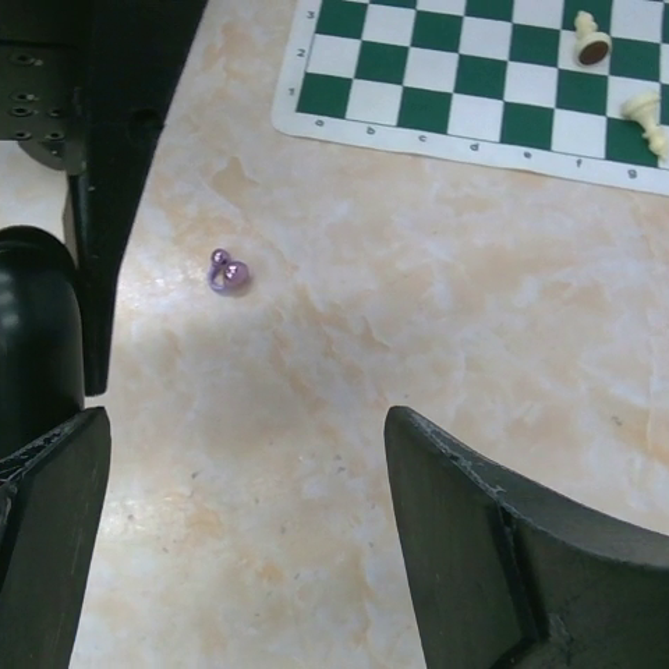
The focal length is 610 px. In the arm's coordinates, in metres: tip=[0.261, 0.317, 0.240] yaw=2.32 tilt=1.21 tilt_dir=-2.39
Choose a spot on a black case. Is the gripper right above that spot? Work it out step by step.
Black case: pixel (21, 336)
Where the gripper would land: (256, 499)
Gap right in the picture: about -0.049 m
Gap up in the picture: about 0.013 m
Picture right, in the arm's axes = (cos(yaw), sin(yaw)) = (cos(2.32), sin(2.32)) = (-0.681, 0.732)
Picture up, in the arm's axes = (-sin(yaw), cos(yaw)) = (-0.732, -0.681)
Move = gap right * picture right + gap up * picture up = -0.049 * (-0.681, 0.732) + 0.013 * (-0.732, -0.681) = (0.024, -0.045) m
Target = tip + move = (0.261, 0.317) + (0.024, -0.045) = (0.285, 0.272) m
Distance to move = sqrt(0.024^2 + (-0.045)^2) = 0.051 m
Lined up (within 0.02 m)? 0.051 >= 0.02, so no
